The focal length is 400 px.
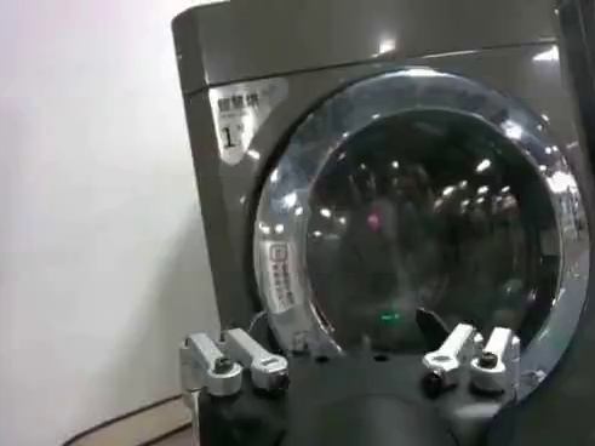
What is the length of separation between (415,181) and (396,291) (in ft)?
0.639

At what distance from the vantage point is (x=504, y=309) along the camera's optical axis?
658 mm

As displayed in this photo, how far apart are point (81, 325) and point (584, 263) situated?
1.537m

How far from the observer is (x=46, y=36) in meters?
1.547

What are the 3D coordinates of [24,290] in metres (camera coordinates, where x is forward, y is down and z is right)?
(1.471, 0.238, -0.959)

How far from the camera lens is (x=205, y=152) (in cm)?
66.9

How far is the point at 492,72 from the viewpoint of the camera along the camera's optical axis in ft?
2.209

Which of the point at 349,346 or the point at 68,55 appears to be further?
the point at 68,55

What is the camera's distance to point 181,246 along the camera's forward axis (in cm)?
152.9

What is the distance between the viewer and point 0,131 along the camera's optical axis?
1.507 meters

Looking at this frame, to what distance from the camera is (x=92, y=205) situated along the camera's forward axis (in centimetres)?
151.4

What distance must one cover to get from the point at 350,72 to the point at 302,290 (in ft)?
1.187

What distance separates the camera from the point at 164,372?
1.487m

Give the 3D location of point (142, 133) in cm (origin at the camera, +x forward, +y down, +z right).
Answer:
(154.9, -33.6, -58.2)

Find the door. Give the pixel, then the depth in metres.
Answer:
(425, 206), 0.696 metres

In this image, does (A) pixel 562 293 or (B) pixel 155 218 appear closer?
(A) pixel 562 293

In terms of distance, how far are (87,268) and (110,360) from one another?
0.342 meters

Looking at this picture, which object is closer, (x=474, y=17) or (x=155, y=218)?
(x=474, y=17)
